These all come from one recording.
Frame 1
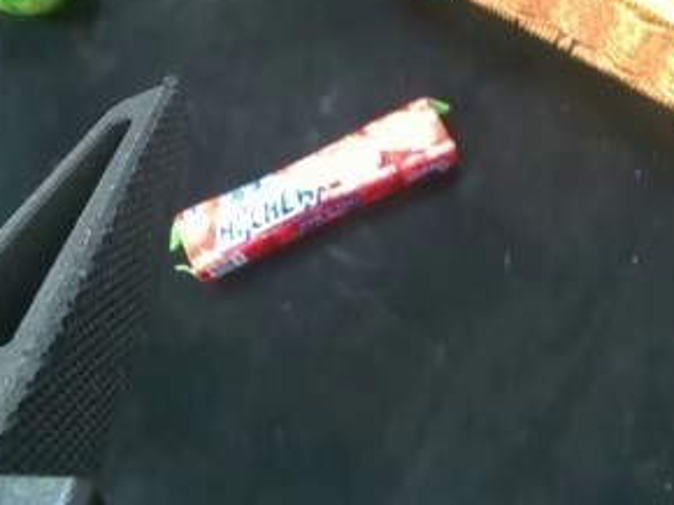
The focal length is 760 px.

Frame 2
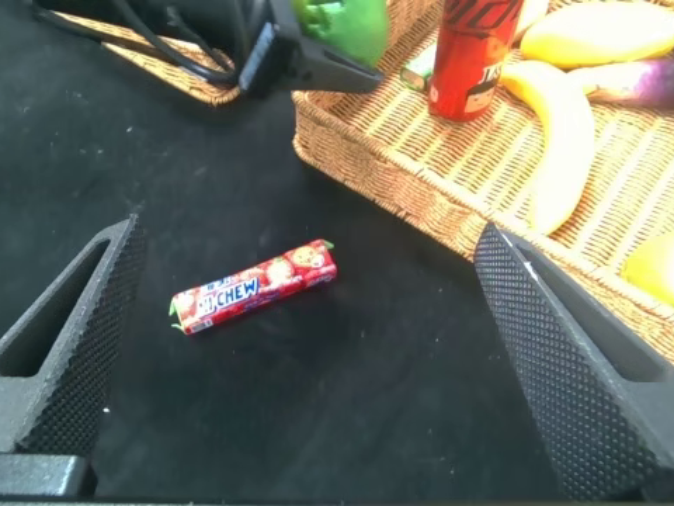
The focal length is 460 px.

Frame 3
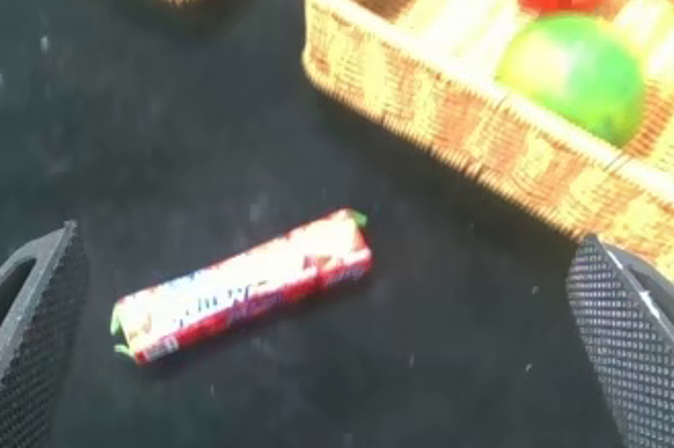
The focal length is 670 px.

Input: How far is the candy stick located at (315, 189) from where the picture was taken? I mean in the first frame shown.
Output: The depth is 33.1 cm.
